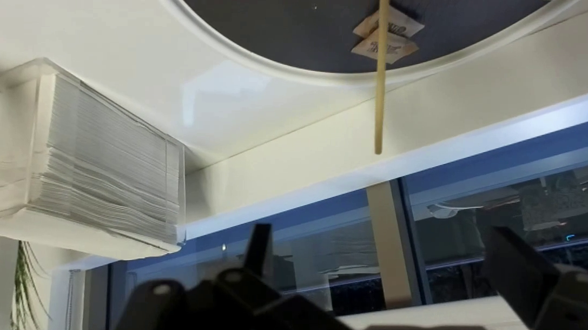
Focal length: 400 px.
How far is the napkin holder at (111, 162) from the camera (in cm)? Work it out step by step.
Real span ≈ 20.6 cm
Edge pixels: (63, 247), (94, 89)
Span in the image = √((94 - 63)² + (247 - 89)²) = 161 px
Depth = focal length · real span / span in the image = 400 · 20.6 / 161 = 51.2 cm
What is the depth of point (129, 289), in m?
1.229
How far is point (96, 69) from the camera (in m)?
0.476
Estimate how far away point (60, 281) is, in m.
1.088
